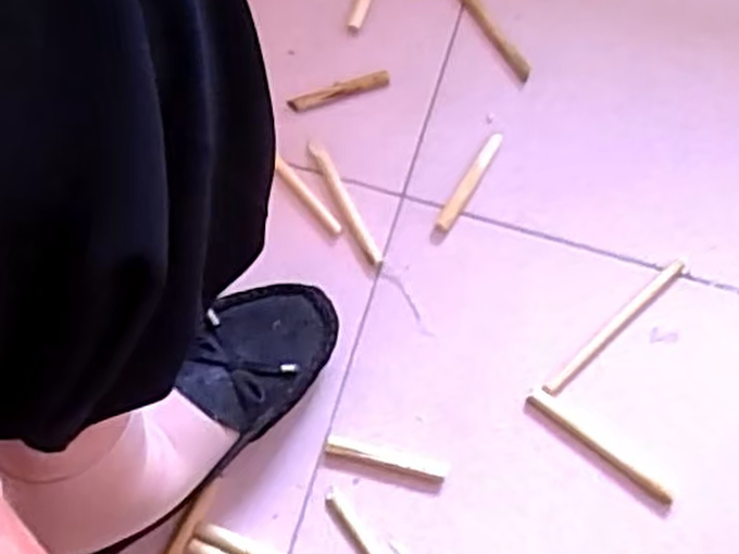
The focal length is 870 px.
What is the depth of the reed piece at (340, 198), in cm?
60.9
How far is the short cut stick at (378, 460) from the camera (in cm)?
55.9
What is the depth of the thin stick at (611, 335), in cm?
57.8
